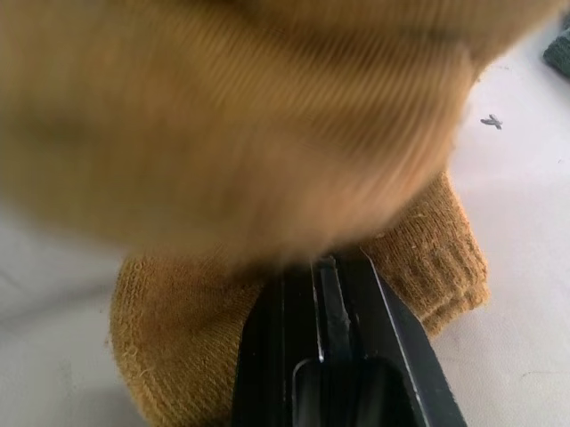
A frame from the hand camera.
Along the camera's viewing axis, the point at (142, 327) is 8.0 cm out.
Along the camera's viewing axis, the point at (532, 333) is 9.6 cm out.
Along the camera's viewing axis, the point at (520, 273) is 10.5 cm out.
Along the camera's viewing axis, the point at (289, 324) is 6.3 cm out.
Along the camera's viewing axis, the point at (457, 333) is 9.5 cm out.
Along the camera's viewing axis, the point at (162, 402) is 7.3 cm out.
